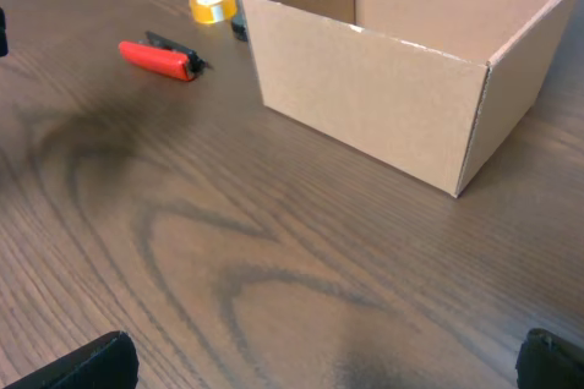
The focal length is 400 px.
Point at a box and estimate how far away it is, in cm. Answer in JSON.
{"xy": [408, 75], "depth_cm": 22.9}
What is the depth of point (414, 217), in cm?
26.8
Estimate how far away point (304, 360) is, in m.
0.214
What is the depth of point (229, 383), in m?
0.210
